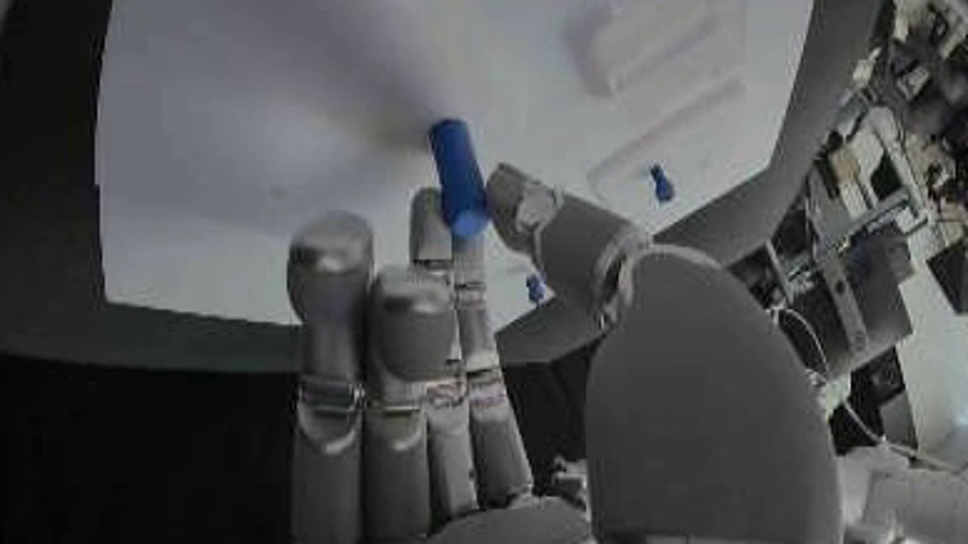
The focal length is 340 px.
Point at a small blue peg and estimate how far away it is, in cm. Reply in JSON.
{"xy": [457, 175], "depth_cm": 11.7}
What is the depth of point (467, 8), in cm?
9.7
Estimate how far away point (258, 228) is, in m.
0.131
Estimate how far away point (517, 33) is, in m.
0.112
